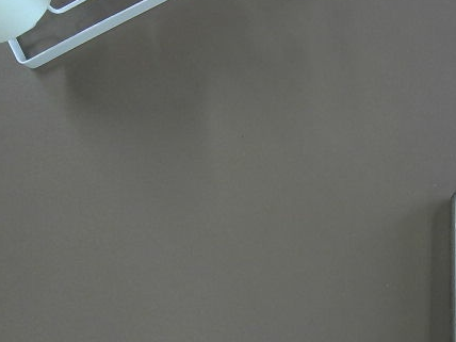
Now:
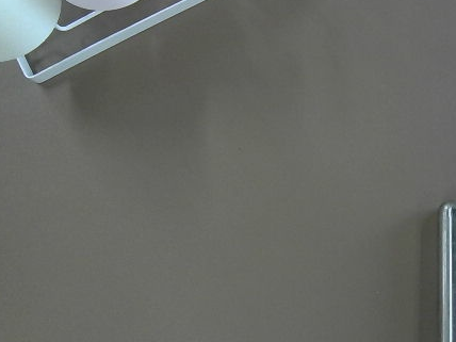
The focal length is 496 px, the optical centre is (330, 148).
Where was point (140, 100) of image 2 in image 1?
[138, 86]
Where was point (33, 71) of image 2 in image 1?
[26, 56]
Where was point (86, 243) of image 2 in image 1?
[85, 235]
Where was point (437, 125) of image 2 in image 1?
[449, 111]
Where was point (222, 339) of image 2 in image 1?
[226, 334]
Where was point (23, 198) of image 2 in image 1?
[18, 189]
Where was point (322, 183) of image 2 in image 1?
[329, 173]
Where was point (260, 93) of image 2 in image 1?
[264, 78]
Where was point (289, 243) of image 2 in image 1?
[295, 235]
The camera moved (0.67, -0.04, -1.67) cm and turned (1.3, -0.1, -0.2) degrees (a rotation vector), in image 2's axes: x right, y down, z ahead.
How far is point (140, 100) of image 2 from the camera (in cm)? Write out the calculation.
Match in image 1: (138, 86)
Lens distortion: small
Without the rotation = (138, 86) rotated by (-1.3, 0.1, 0.2) degrees = (140, 97)
Shift in y = 97 − 100 = -3 px, too small to triangulate
Estimated depth ≈ 41.6 cm
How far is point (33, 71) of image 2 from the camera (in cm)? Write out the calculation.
Match in image 1: (26, 56)
Lens distortion: small
Without the rotation = (26, 56) rotated by (-1.3, 0.1, 0.2) degrees = (29, 67)
Shift in x = 29 − 33 = -4 px, too small to triangulate
Estimated depth ≈ 41.6 cm
